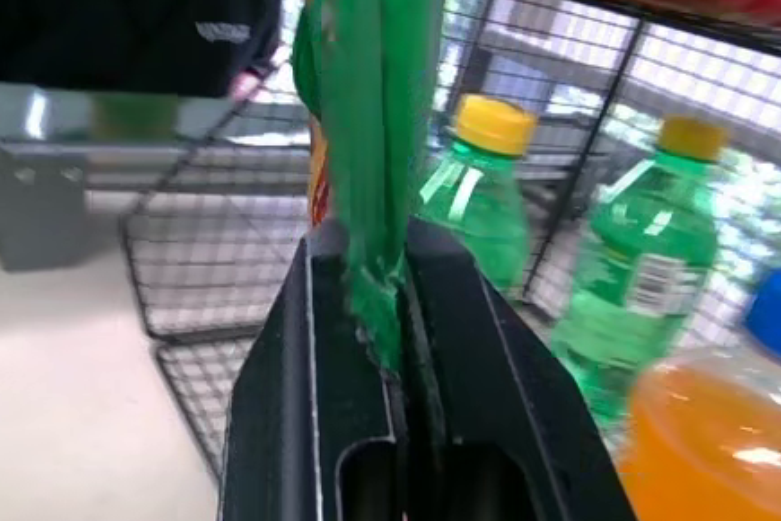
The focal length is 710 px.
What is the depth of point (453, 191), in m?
0.268
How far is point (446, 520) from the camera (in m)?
0.062
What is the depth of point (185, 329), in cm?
35.1
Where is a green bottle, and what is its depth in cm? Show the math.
Pixel: (645, 259)
Edge pixels: (582, 245), (698, 294)
Apparent span = √((698 - 582)² + (294 - 245)²) = 126 px
True span ≈ 5.4 cm
Distance from the camera = focal length · true span / apparent span = 710 · 5.4 / 126 = 30.4 cm
